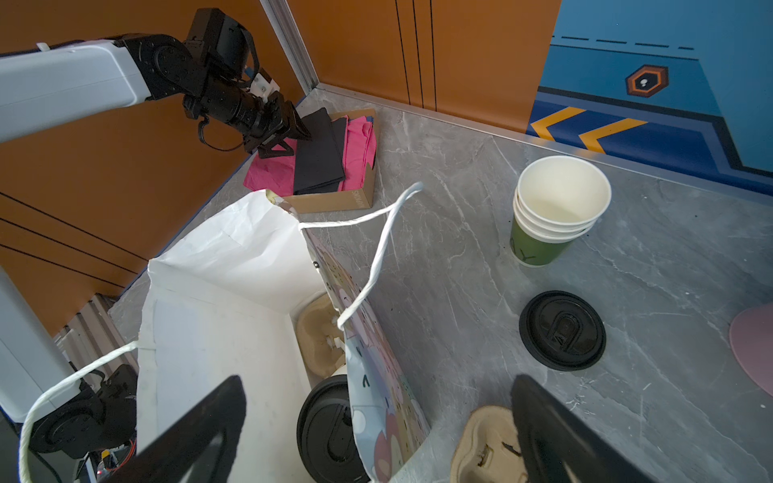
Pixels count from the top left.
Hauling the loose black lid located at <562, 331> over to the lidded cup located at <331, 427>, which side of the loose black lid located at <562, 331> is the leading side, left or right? Left
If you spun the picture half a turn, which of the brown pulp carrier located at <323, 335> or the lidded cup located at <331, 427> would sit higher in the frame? The lidded cup
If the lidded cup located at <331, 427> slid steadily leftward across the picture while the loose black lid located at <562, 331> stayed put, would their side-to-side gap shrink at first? No
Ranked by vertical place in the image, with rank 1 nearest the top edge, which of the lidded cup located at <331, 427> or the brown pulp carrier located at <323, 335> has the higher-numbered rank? The lidded cup
